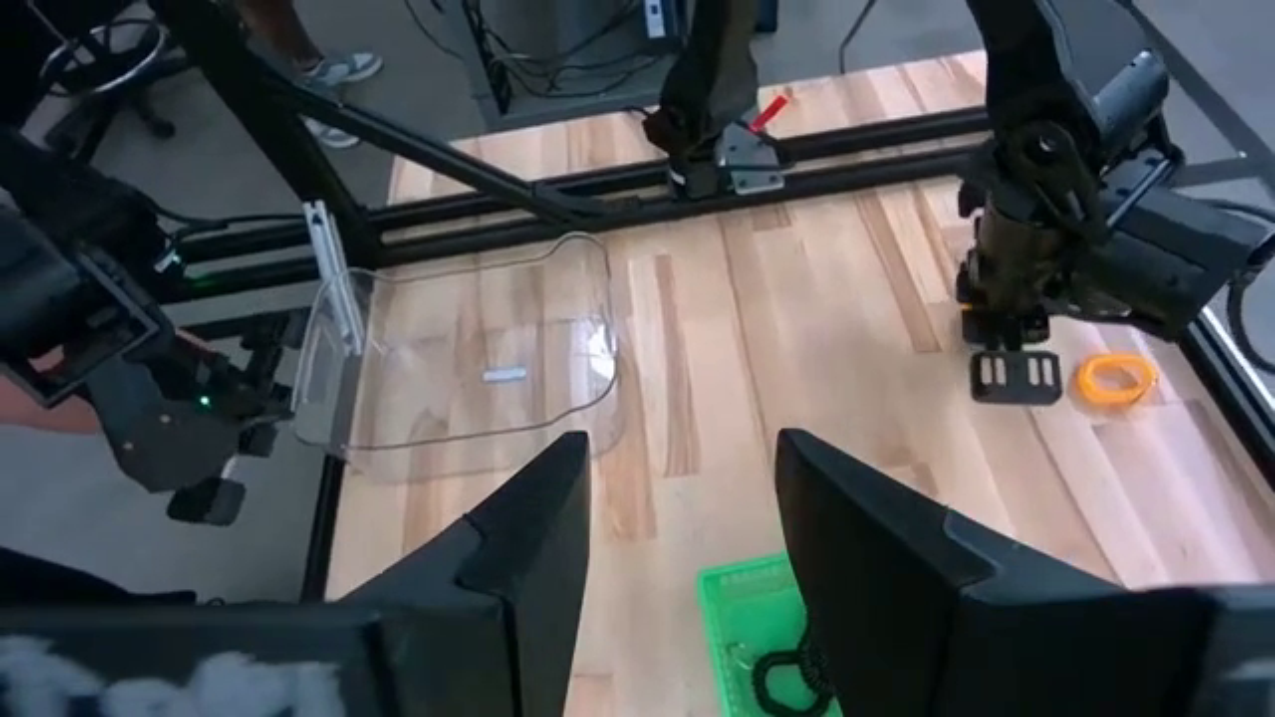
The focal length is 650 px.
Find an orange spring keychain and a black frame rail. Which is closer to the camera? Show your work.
Orange spring keychain: at (1104, 397), depth ≈ 50.7 cm
Black frame rail: at (568, 202), depth ≈ 65.0 cm
Comparison: 50.7 < 65.0
Closer: orange spring keychain
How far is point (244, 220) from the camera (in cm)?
74.1
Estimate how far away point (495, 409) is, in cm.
58.4
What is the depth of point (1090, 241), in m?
0.353
